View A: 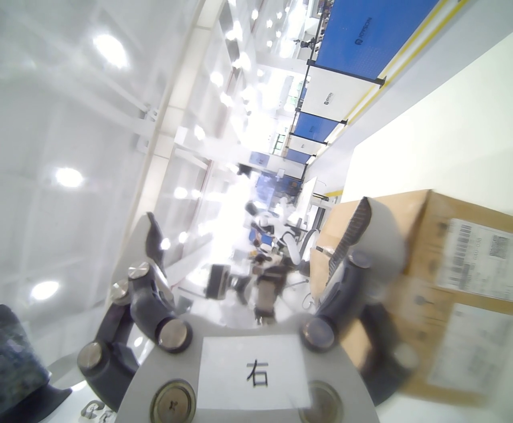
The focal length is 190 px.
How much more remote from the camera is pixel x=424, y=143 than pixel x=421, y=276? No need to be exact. Roughly 241 mm.
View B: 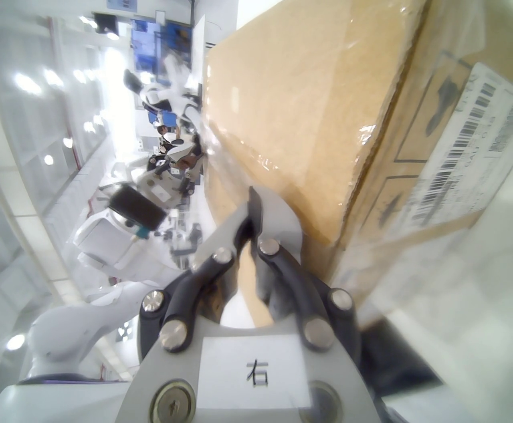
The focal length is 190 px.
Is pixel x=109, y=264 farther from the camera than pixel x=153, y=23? No.
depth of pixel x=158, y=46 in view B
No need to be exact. Roughly 4489 mm.
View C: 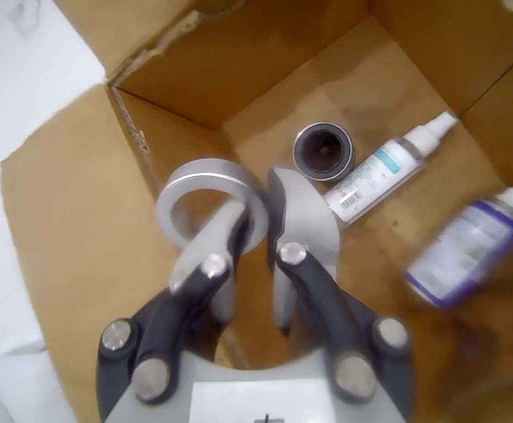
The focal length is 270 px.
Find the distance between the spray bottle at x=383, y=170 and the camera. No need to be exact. Roughly 239 mm.
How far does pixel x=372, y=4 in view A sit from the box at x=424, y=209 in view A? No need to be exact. Roughly 2796 mm.
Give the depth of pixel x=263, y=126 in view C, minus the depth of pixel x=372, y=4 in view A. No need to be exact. -1437 mm.
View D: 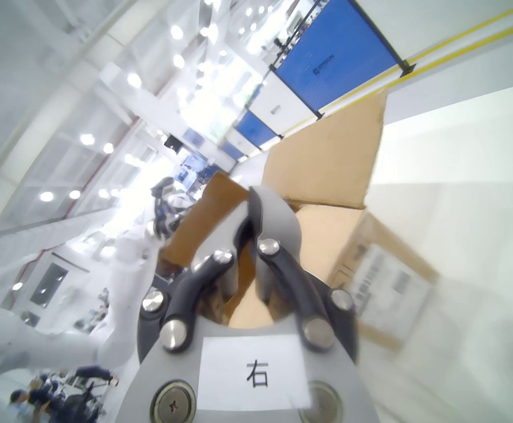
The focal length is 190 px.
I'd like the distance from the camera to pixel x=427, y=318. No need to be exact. Roughly 211 mm.
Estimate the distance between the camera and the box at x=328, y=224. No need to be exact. Roughly 208 mm.
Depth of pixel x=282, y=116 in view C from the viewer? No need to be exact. Roughly 311 mm.
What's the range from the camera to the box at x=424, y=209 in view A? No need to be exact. Roughly 200 mm.
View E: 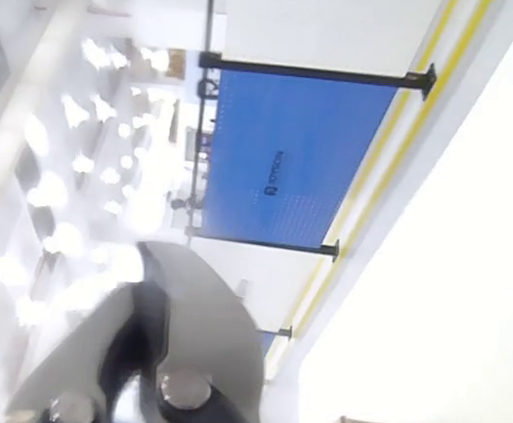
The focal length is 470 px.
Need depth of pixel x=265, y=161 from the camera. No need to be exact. Roughly 3208 mm.
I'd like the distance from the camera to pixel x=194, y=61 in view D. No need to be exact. Roughly 5533 mm.
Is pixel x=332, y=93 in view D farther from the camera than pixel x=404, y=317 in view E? Yes.
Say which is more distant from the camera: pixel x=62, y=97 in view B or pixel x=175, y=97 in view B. Pixel x=62, y=97 in view B.
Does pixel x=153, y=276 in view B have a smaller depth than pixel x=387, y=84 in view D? Yes.
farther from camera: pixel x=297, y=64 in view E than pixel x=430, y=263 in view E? Yes.
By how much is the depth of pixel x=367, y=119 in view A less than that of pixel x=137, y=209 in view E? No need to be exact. 4636 mm.
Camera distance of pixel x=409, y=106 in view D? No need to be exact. Roughly 1595 mm.
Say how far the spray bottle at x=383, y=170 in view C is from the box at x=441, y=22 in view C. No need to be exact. Roughly 118 mm.
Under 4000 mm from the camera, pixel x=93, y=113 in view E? No.
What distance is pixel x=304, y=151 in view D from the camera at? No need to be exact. Roughly 291 mm.
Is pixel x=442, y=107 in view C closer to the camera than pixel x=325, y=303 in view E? Yes.
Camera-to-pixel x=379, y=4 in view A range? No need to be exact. Roughly 1736 mm.
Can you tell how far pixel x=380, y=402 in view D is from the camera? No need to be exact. Roughly 201 mm.
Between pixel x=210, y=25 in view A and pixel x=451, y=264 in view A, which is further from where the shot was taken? Pixel x=210, y=25 in view A.
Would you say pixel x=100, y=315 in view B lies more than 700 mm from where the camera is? No.
